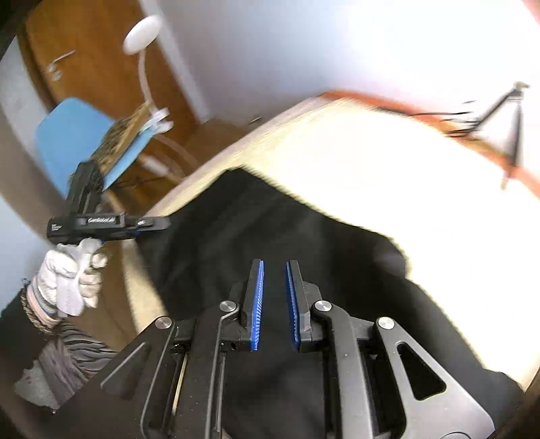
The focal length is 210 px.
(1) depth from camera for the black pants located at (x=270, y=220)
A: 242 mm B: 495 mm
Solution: A
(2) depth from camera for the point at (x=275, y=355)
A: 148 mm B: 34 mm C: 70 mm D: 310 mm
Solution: A
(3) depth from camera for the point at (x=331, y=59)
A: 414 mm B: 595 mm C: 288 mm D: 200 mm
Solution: A
